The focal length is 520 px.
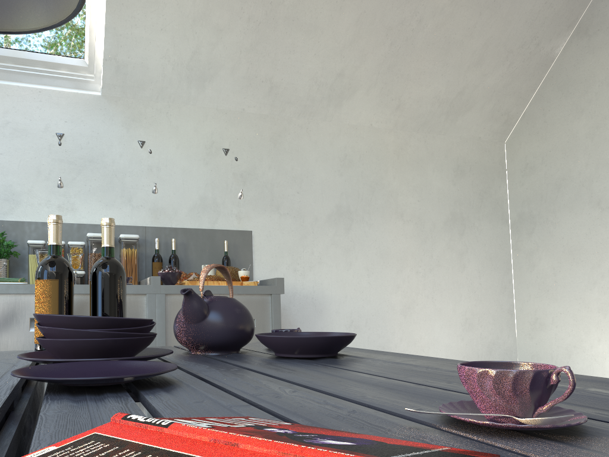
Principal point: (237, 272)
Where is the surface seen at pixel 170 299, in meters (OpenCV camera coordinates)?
(-0.40, 0.15, 3.00)

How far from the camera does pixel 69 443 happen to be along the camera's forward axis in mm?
340

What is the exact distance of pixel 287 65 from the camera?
3666 mm

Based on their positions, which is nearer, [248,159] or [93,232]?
[93,232]

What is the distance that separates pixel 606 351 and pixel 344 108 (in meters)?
2.59

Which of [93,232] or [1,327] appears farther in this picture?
[93,232]

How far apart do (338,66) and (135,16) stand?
146 cm

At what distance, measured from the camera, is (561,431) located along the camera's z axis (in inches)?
17.7

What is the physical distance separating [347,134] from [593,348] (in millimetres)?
2413

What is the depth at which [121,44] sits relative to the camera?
10.9 ft

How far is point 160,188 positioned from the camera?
359 cm

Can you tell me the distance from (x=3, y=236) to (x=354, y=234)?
2.50 metres

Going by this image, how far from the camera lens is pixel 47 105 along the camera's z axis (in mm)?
3396

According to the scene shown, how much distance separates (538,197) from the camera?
169 inches

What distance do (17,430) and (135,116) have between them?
10.6 feet

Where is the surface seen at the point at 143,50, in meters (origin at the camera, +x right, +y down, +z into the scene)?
(-0.61, -1.44, 3.38)

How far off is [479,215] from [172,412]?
4.51m

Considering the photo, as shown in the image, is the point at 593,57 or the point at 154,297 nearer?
the point at 154,297

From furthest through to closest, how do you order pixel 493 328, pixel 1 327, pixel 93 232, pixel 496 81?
pixel 493 328
pixel 496 81
pixel 93 232
pixel 1 327

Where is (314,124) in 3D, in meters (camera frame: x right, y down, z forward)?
(0.58, -1.14, 4.01)

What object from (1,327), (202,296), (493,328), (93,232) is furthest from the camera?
(493,328)

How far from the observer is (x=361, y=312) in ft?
13.2

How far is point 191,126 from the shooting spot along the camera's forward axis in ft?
12.1
